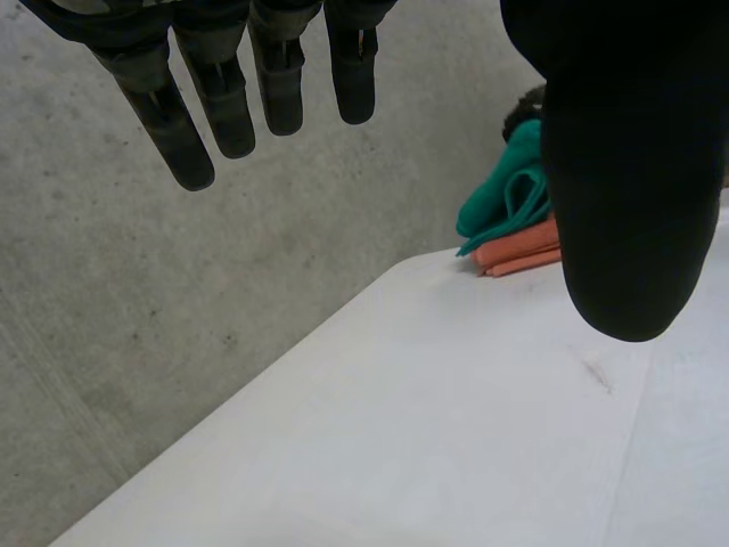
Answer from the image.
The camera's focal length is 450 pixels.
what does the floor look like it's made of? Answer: The floor looks like bare grey concrete.
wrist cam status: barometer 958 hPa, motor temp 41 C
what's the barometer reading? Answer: 958 hPa
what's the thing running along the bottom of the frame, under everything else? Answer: A white flat surface, likely a tabletop
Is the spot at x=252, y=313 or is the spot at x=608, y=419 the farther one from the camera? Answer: the spot at x=252, y=313
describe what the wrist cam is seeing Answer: Black robot fingers hang over a white tabletop with folded green and orange cloths near its far edge, and a grey concrete floor is visible beyond it.
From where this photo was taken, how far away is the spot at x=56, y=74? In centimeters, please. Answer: roughly 56.5 cm
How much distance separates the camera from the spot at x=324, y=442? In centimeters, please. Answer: roughly 44.2 cm
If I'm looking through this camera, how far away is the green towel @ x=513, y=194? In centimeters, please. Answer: roughly 64.0 cm
